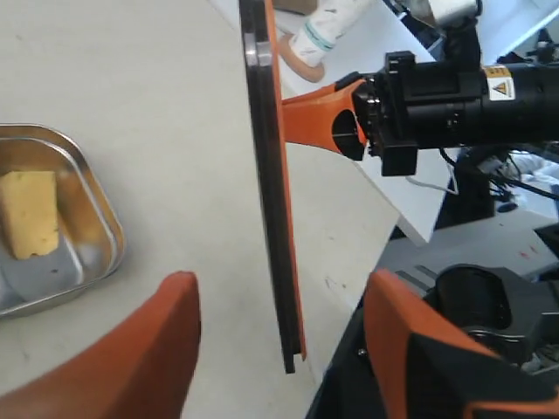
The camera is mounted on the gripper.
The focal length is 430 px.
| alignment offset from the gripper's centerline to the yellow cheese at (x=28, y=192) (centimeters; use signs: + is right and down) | -20.2, 5.2 |
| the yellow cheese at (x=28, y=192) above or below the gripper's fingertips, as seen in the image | above |
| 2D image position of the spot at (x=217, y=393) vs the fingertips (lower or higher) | lower |
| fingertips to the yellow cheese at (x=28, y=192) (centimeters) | 30.7 |
